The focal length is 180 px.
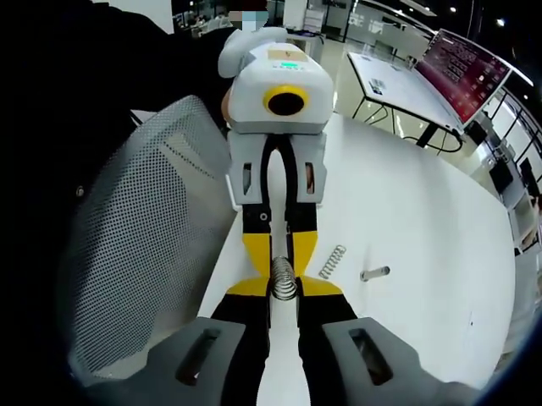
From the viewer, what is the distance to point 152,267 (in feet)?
0.555

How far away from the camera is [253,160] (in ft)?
0.449

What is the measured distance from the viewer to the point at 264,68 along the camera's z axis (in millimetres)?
78

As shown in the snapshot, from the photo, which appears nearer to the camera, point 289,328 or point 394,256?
point 289,328

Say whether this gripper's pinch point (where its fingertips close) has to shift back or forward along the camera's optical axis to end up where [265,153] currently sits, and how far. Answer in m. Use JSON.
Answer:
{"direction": "forward", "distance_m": 0.023}

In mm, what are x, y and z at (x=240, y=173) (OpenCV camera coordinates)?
(-29, -20, 135)

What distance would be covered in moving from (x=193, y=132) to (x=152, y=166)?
0.224 ft

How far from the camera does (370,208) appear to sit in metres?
0.283

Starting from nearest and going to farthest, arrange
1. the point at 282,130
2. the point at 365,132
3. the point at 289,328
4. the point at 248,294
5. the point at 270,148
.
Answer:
1. the point at 248,294
2. the point at 282,130
3. the point at 270,148
4. the point at 289,328
5. the point at 365,132

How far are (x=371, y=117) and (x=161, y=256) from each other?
2.112 metres

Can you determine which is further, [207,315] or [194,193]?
[194,193]

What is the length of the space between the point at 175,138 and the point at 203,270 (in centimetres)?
20.9

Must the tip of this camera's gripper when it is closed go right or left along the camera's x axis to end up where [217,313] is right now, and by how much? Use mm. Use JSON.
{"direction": "left", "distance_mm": 31}

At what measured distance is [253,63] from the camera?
0.260 ft

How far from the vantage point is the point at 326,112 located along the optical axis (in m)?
0.111

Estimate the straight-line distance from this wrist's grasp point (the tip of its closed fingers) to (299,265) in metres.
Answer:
0.019

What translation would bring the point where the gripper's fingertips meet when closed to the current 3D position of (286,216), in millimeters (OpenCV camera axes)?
(3, -47, 22)

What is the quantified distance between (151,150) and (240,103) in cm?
12.8

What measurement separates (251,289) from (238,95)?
4.52 inches

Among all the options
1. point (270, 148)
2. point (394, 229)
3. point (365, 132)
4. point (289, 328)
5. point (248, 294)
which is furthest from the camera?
point (365, 132)

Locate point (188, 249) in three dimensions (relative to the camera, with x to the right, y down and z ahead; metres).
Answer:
(-0.131, 0.073, 0.232)

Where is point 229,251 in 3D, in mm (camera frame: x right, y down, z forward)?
(-69, 74, 240)

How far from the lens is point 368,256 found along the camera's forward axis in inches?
9.45

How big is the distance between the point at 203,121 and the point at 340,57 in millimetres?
3934

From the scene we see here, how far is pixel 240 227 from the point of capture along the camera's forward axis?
0.260 m

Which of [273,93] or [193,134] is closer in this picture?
[273,93]

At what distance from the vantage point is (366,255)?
0.241m
